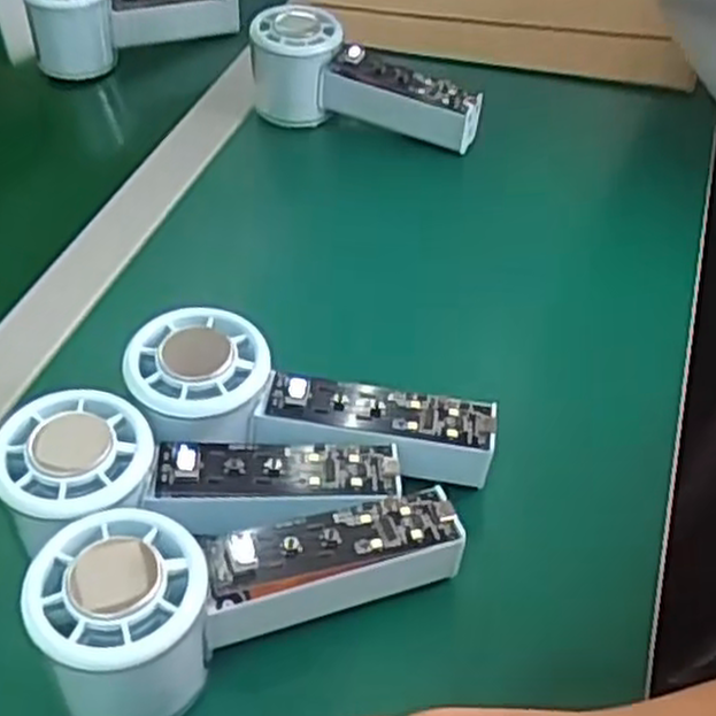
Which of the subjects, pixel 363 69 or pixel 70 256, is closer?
pixel 70 256

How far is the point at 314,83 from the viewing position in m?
0.550

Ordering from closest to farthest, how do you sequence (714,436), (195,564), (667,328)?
(195,564) → (667,328) → (714,436)

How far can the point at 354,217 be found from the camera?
55.4 centimetres

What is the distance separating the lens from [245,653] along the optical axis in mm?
325

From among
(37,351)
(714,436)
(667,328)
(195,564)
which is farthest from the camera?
(714,436)

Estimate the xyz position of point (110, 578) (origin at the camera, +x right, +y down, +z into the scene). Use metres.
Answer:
(-0.079, 0.071, 0.285)

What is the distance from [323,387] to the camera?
0.369 metres

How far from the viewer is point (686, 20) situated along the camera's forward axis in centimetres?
55.2

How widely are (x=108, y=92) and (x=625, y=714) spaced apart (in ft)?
1.822

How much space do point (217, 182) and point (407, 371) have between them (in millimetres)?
166

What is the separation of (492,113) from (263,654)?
37.0 cm

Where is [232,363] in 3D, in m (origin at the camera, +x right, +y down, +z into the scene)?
(-0.050, 0.002, 0.356)

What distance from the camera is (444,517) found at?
33.2cm

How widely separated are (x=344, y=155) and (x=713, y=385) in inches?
11.28

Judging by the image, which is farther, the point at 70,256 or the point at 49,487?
the point at 70,256

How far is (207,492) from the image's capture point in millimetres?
335

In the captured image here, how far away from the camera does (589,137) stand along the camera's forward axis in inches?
22.37

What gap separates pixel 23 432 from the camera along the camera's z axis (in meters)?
0.331

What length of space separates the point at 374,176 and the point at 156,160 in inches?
5.34

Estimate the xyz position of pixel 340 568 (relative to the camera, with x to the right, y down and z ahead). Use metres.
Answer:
(-0.006, 0.075, 0.315)

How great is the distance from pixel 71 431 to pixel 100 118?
0.390 metres

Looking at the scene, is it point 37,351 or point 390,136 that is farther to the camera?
point 390,136
